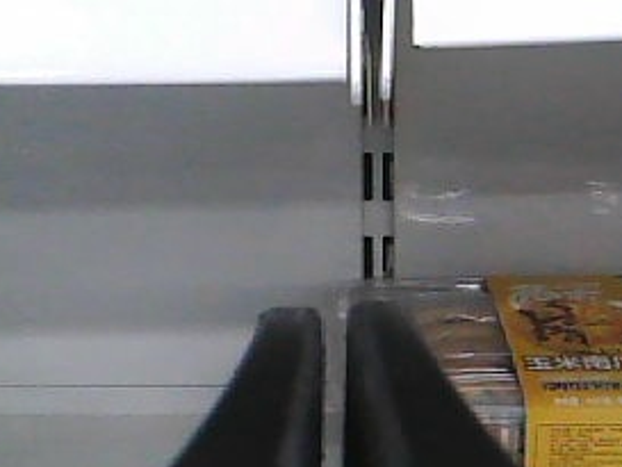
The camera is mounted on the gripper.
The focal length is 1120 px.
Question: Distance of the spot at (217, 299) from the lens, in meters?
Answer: approx. 0.649 m

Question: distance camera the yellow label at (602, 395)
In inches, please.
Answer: approx. 19.0 in

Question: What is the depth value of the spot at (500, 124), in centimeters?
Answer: approx. 60.8 cm

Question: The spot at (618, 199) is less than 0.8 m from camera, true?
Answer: yep

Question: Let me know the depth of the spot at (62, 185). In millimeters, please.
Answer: approx. 635 mm

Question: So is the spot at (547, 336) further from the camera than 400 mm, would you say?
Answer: yep

